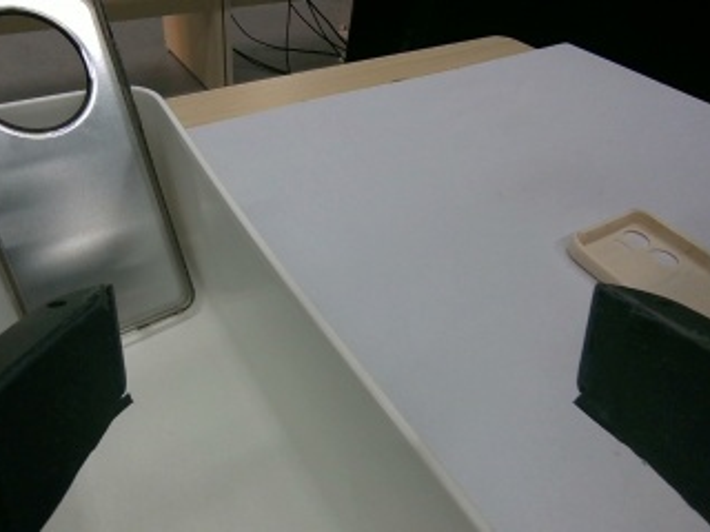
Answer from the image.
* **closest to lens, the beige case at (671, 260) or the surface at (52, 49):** the beige case at (671, 260)
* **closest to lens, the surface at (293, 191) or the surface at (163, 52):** the surface at (293, 191)
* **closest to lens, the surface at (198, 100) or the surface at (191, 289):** the surface at (191, 289)
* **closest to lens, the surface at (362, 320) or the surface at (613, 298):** the surface at (613, 298)
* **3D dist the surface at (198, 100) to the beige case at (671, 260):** 421 millimetres
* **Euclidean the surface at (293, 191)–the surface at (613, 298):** 283 millimetres
